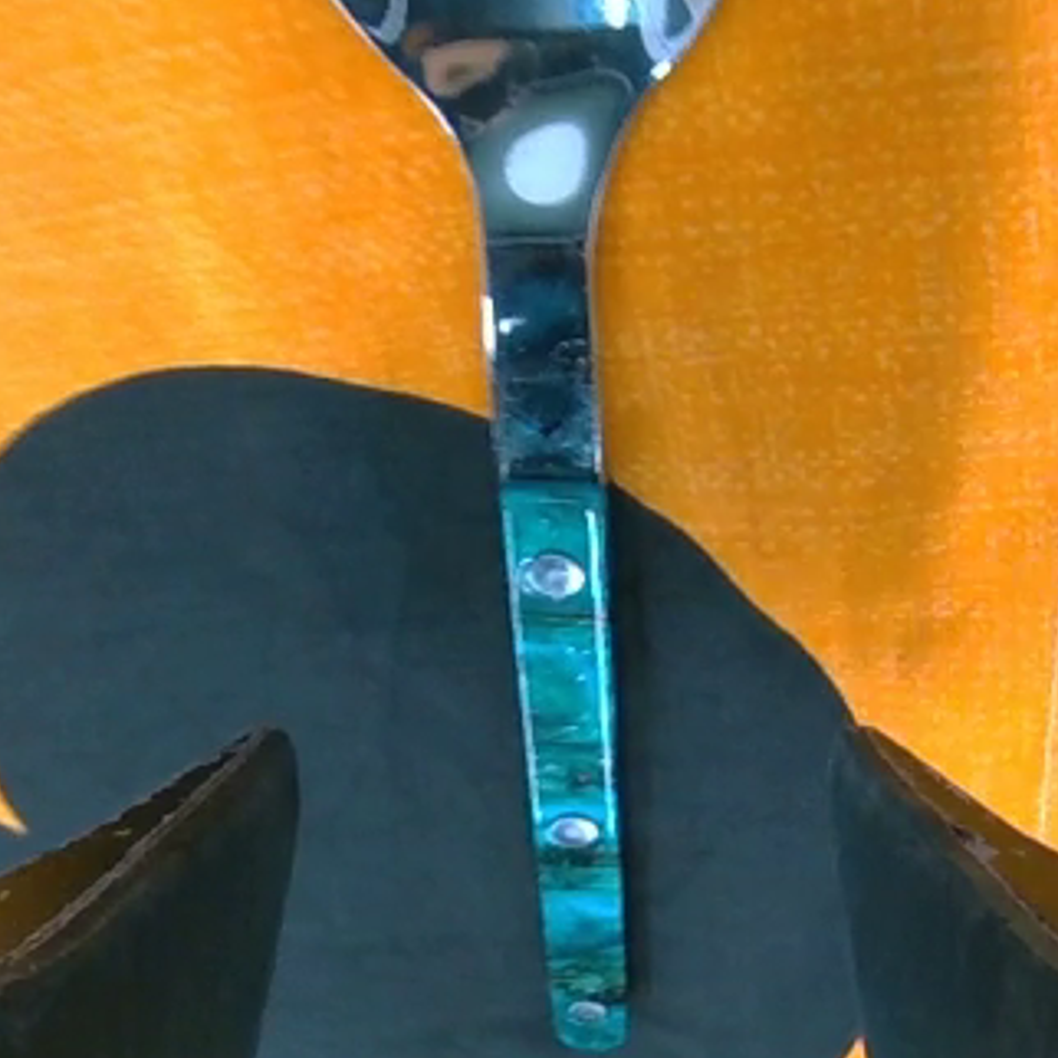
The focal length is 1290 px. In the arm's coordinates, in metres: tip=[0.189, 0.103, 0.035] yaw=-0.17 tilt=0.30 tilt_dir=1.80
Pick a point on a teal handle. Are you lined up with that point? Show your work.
Teal handle: at (570, 731)
Spot straight below the gripper: (574, 671)
Error right in the image ≈ 0.000 m
Error up in the image ≈ -0.010 m
Image right, in the arm's axes = (cos(yaw), sin(yaw)) = (cos(-0.17), sin(-0.17)) = (0.986, -0.169)
Image up, in the arm's axes = (-sin(yaw), cos(yaw)) = (0.169, 0.986)
Move = error right × image right + error up × image up = 0.000 × (0.986, -0.169) + (-0.010) × (0.169, 0.986) = (-0.002, -0.010) m
New position = tip + move = (0.189, 0.103) + (-0.002, -0.010) = (0.187, 0.093) m
Length of the move = √((-0.002)² + (-0.010)²) = 0.010 m
Lined up (within 0.02 m)? 0.010 < 0.02, so yes
